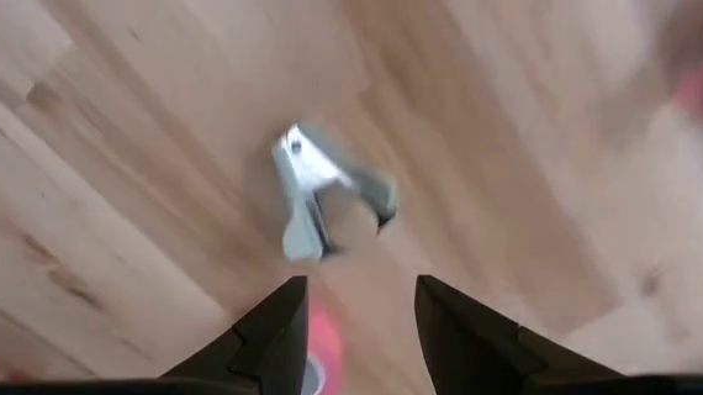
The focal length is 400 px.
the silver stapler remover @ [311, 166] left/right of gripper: Left.
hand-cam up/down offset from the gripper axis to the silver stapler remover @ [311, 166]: 2 centimetres up.
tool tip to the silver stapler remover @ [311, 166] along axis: 7 centimetres.
